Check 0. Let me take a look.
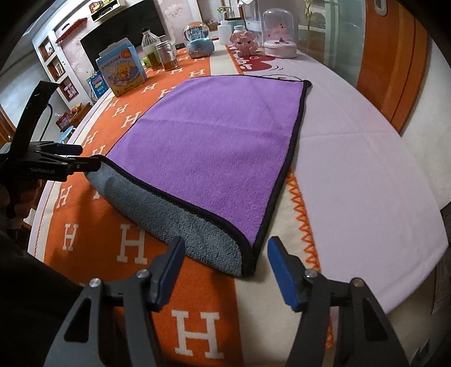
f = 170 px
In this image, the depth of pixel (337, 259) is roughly 0.122 meters.
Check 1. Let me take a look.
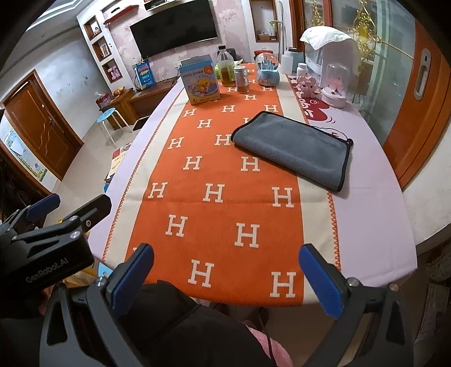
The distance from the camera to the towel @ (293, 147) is 0.398 meters.
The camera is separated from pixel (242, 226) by 0.328 meters.
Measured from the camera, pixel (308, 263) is 0.097 meters away.
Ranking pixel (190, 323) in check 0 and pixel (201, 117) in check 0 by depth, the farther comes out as pixel (201, 117) in check 0.
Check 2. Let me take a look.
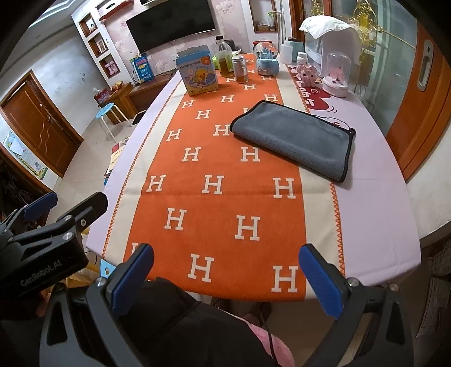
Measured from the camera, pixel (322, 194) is 0.309 meters away.
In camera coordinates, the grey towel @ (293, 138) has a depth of 0.376 meters.
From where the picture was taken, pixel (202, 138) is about 0.449 meters away.
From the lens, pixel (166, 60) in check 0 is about 0.423 meters away.
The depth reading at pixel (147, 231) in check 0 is 0.168 meters.
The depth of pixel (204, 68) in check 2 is 0.495 meters.
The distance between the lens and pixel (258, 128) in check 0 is 0.211 meters.
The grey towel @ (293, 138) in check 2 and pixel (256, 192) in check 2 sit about 0.167 meters from each other.
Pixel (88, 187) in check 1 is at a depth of 1.688 meters.
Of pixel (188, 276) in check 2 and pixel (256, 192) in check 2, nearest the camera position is pixel (188, 276) in check 2.
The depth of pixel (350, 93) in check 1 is 0.525 meters.
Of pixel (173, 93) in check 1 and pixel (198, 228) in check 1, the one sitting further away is pixel (173, 93) in check 1.
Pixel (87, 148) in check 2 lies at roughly 2.188 meters from the camera.
